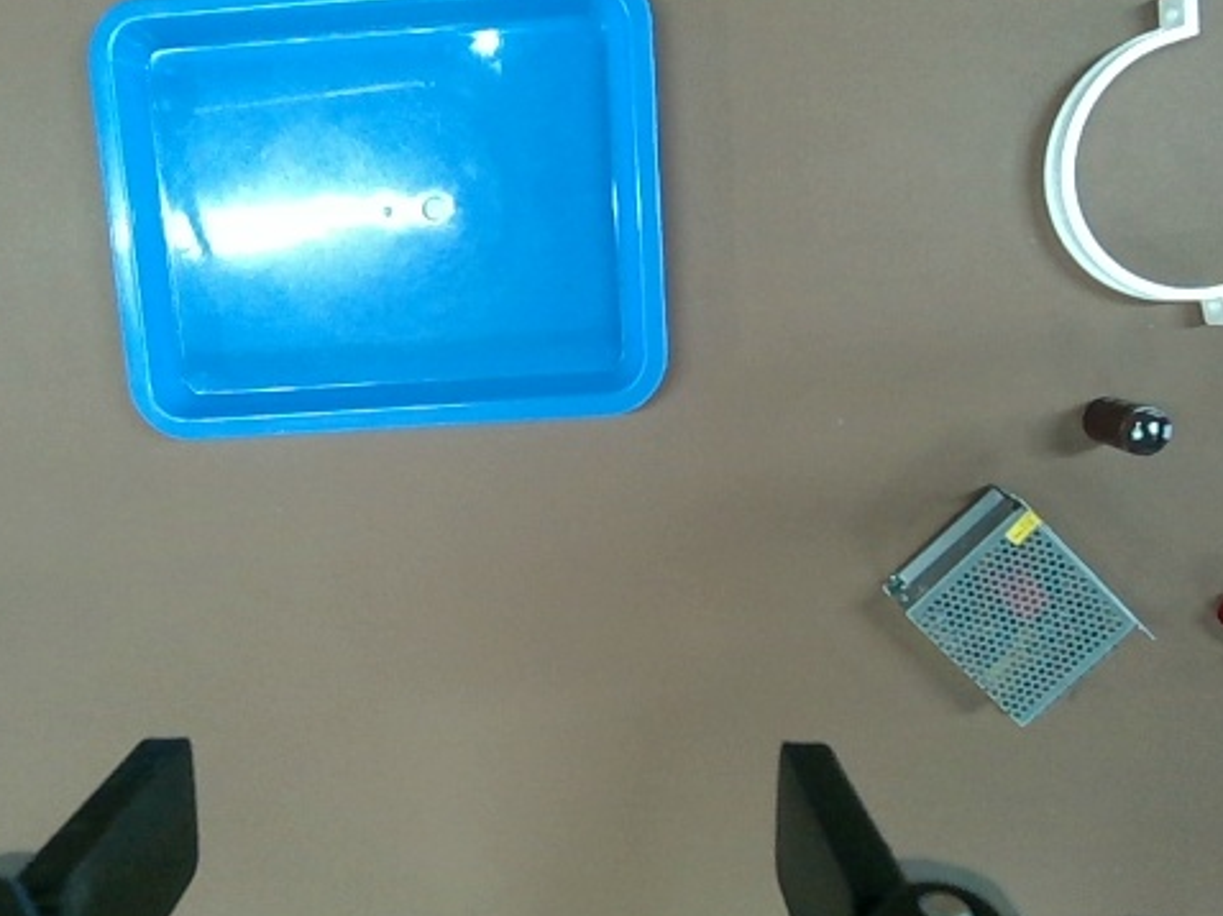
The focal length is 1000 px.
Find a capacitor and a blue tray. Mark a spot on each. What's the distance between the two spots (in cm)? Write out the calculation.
Capacitor: pixel (1127, 426), depth ≈ 58.2 cm
Blue tray: pixel (152, 182), depth ≈ 61.7 cm
Offset across the image ≈ 60.9 cm
Depth offset = 61.7 - 58.2 = 3.5 cm
Total distance = sqrt(offset across the image^2 + depth offset^2) = sqrt(60.9^2 + 3.5^2) = 61.0 cm
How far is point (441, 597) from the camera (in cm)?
66.0
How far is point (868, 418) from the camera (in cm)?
63.4
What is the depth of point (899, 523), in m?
0.643
